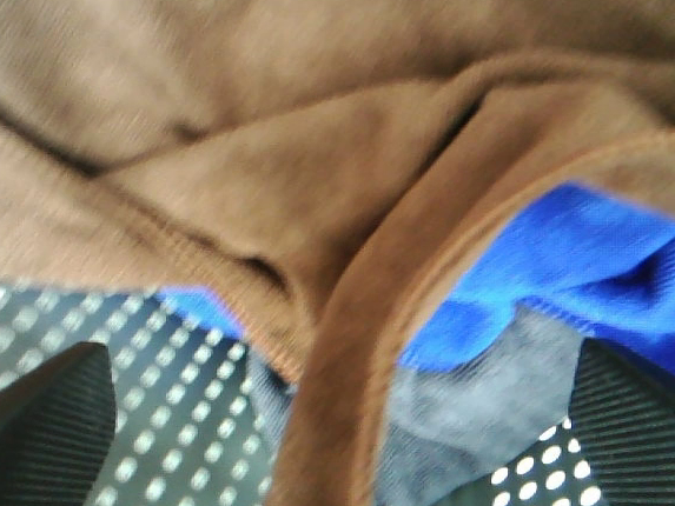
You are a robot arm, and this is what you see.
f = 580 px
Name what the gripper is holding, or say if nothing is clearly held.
Nothing clearly held
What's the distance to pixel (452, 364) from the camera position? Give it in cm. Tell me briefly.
The image puts pixel (452, 364) at a depth of 19.2 cm.
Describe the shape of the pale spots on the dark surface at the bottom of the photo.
Round or oval
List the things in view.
Brown, blue and grey cloths, a dark surface with pale dots, two gripper fingers
